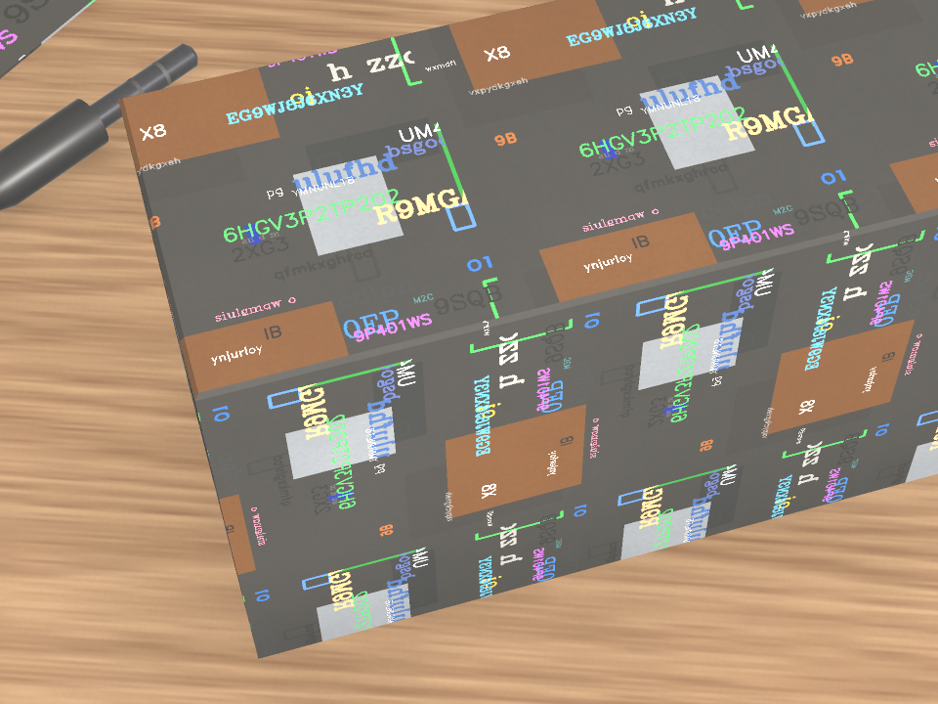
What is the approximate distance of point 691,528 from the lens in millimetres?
374

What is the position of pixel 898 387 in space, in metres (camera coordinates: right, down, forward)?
(0.080, 0.007, 0.352)

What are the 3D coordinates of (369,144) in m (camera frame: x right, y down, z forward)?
(-0.017, -0.035, 0.319)

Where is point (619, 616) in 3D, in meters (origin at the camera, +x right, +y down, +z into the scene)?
(0.029, 0.051, 0.370)

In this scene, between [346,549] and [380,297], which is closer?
[380,297]

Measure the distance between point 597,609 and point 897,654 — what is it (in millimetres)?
58

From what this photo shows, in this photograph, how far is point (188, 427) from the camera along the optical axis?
1.300 ft

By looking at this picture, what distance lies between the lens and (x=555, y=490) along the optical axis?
0.346 metres

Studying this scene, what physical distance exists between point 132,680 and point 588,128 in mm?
138

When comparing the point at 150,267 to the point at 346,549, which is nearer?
the point at 346,549

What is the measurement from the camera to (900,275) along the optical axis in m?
0.321

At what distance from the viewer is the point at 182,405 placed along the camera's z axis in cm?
39.9

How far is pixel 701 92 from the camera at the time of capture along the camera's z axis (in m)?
0.324

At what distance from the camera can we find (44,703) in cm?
36.1

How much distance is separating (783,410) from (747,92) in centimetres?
6.0

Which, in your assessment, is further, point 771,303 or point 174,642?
point 174,642

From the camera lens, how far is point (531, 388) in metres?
0.316

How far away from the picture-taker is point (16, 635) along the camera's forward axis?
36.9 centimetres

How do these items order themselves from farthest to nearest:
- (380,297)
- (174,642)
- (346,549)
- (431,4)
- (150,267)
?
(431,4)
(150,267)
(174,642)
(346,549)
(380,297)

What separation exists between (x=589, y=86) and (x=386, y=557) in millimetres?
93

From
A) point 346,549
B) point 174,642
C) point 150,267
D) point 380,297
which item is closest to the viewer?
point 380,297

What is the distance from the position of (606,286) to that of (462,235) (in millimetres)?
25

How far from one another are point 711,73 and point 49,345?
0.533ft
